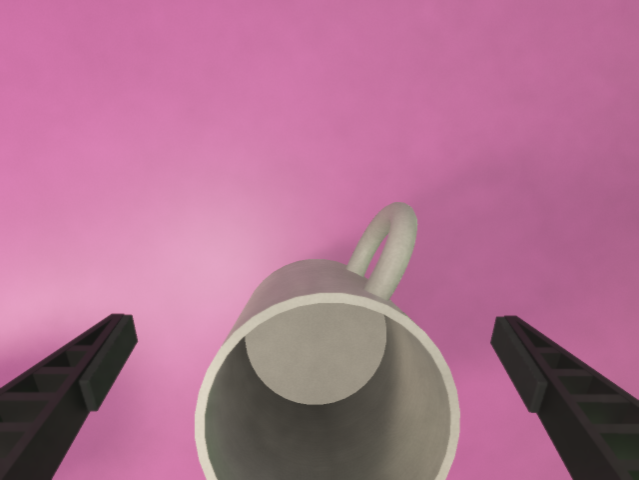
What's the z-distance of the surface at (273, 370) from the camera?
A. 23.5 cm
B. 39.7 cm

A

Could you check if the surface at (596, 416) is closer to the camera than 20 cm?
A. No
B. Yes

B

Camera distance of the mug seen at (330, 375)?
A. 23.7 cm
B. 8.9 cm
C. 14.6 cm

A

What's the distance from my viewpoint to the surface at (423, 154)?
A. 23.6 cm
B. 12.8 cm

A

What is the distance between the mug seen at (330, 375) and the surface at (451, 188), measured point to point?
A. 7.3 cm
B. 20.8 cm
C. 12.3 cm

C

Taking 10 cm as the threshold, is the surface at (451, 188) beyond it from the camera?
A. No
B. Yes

B

